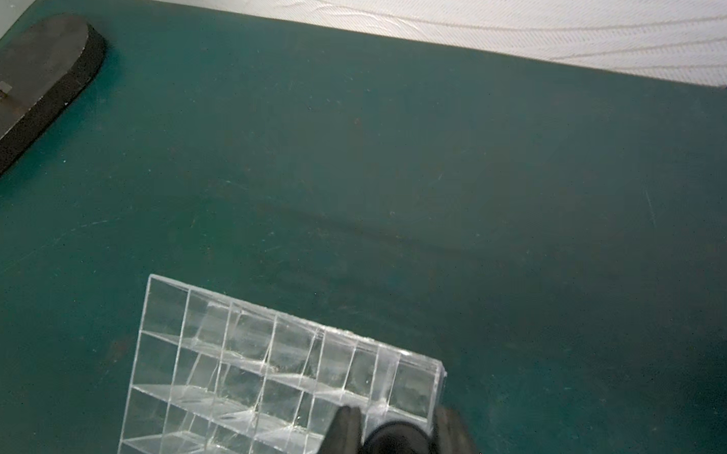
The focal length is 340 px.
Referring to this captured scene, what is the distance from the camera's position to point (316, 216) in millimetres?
255

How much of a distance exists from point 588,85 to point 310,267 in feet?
0.774

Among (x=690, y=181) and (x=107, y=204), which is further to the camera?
(x=107, y=204)

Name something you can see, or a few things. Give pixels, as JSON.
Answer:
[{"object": "clear organizer", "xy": [261, 400]}]

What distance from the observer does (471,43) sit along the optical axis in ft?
0.957

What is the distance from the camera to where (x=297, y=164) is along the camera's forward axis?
0.278m

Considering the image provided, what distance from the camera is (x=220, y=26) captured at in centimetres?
37.7

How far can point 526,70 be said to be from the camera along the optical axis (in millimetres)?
261

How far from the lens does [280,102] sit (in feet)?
1.019

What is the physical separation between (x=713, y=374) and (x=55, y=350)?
413 millimetres

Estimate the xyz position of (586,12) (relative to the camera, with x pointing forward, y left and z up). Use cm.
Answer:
(23.5, -16.0, 14.3)

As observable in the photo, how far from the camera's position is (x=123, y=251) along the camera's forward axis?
0.285m

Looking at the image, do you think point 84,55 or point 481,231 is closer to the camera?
point 481,231

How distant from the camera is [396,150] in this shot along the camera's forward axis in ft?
0.856

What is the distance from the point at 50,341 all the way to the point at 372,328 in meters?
0.242

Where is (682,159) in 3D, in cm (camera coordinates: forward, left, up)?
(20.5, -20.5, 4.0)

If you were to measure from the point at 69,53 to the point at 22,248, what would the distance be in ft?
0.633

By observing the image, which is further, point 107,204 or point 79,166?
point 79,166
